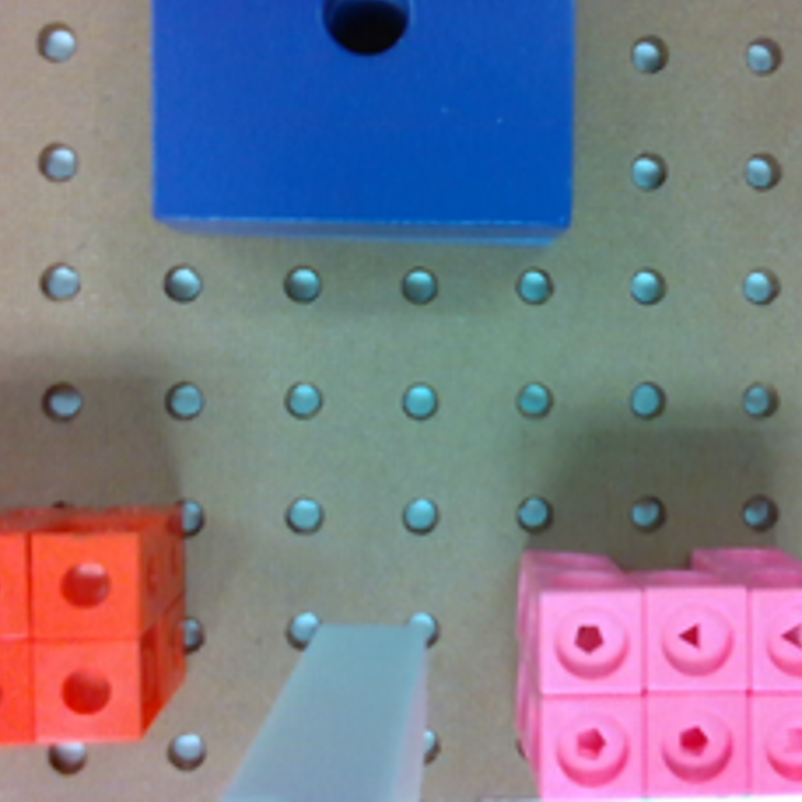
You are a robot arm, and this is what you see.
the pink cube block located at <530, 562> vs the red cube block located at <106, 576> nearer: the red cube block
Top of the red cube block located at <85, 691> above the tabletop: 3.9 cm
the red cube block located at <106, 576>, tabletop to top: 3.9 cm
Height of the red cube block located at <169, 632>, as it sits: 2.4 cm
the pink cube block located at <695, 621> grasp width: 1.9 cm
